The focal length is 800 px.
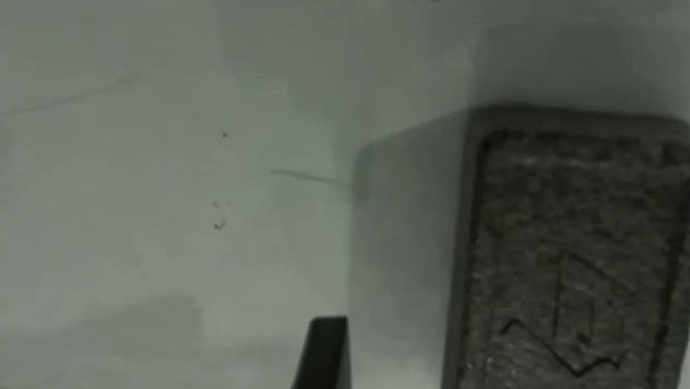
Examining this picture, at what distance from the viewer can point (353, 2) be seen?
0.596 ft

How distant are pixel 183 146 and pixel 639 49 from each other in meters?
0.11

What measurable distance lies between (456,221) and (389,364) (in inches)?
1.66

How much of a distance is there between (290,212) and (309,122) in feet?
0.07

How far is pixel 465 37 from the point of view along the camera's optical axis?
0.18m

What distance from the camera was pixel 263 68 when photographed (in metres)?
0.19

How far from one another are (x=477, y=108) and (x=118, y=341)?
0.11 metres

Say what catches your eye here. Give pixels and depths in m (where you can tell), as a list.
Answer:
- white platform [100, 227]: 0.203 m
- eraser [581, 250]

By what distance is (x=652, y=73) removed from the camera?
0.572 ft

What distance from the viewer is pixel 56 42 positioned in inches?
7.68

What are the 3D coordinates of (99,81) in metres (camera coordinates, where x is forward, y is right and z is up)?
(0.195, -0.056, 0.026)

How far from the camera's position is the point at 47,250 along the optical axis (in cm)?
20.7

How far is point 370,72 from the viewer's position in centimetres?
18.4

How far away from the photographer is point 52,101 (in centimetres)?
19.9

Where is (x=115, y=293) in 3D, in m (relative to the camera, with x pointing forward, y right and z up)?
(0.206, -0.057, -0.025)
